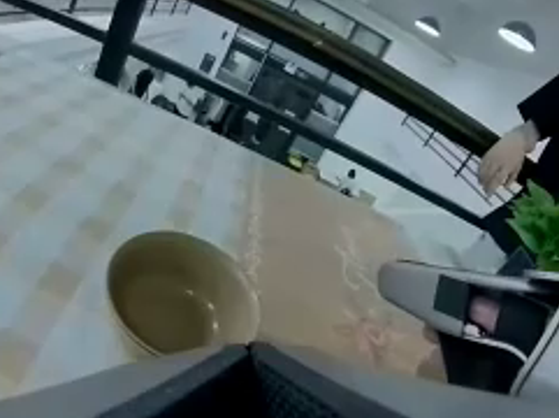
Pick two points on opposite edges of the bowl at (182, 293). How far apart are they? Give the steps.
Actual size ~ 11.1 cm
Edges: (111, 301), (243, 279)
Size in pixels = sqrt((243 - 111)**2 + (301 - 279)**2) = 134 px
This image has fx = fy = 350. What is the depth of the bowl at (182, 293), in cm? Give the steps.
Depth = focal length * actual size / size in pixels = 350 * 11.1 / 134 = 29.0 cm
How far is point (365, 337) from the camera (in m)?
0.408
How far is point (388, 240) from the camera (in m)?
0.729
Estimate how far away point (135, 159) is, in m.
0.514
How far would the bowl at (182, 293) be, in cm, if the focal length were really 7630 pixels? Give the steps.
Depth = focal length * actual size / size in pixels = 7630 * 11.1 / 134 = 632.0 cm
